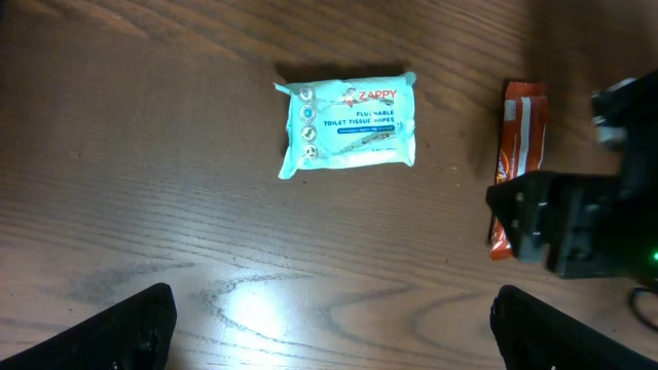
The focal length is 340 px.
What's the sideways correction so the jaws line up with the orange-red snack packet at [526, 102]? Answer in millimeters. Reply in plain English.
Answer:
The side-to-side move that centers the gripper on the orange-red snack packet at [526, 102] is 200 mm to the right.
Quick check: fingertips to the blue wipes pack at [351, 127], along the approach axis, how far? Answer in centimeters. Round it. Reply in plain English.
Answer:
Along where the gripper points, the separation between its tips and the blue wipes pack at [351, 127] is 20 cm.
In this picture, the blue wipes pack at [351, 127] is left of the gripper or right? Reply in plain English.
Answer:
Aligning the TCP with the blue wipes pack at [351, 127] requires a shift to the right.
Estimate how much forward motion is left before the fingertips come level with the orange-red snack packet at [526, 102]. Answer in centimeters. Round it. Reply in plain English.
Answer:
Depth-wise, along the approach, the orange-red snack packet at [526, 102] lies in front of the fingers by 27 cm.
